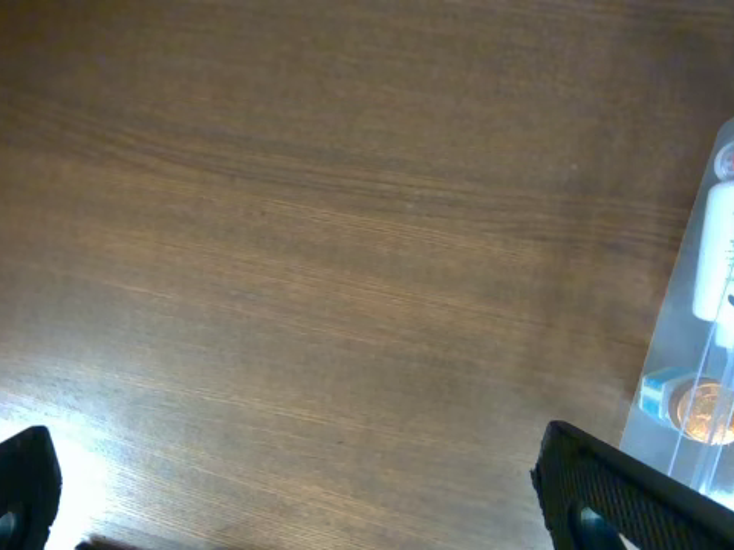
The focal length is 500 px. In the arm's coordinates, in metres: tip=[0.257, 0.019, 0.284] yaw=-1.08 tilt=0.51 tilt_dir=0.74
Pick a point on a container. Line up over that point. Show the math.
Container: at (672, 330)
Where the gripper would land: (352, 335)
Gap right in the picture ≈ 0.229 m
Gap up in the picture ≈ 0.009 m
Picture right, in the arm's axes = (cos(yaw), sin(yaw)) = (cos(-1.08), sin(-1.08)) = (0.471, -0.882)
Picture up, in the arm's axes = (-sin(yaw), cos(yaw)) = (0.882, 0.471)
Move = gap right × picture right + gap up × picture up = 0.229 × (0.471, -0.882) + 0.009 × (0.882, 0.471) = (0.116, -0.198) m
Goal = tip + move = (0.257, 0.019) + (0.116, -0.198) = (0.373, -0.179) m
Length of the move = √(0.116² + (-0.198)²) = 0.229 m
Lined up before the move (within 0.02 m)? 0.229 ≥ 0.02, so no
